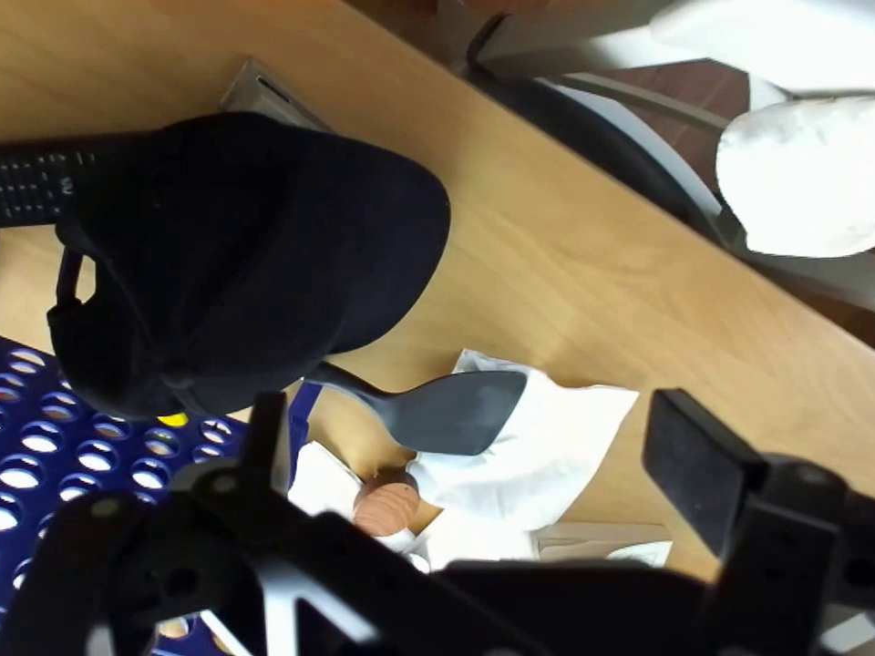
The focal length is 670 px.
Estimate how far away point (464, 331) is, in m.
0.53
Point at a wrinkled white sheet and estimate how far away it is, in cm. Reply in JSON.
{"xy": [565, 428], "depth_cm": 56.9}
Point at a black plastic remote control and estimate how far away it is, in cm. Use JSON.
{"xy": [18, 195], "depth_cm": 45.1}
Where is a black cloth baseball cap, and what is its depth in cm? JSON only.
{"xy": [231, 245], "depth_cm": 34.2}
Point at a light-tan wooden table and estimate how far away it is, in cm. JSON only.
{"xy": [578, 292], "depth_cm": 51.1}
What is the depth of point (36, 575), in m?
0.09
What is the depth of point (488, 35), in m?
0.74
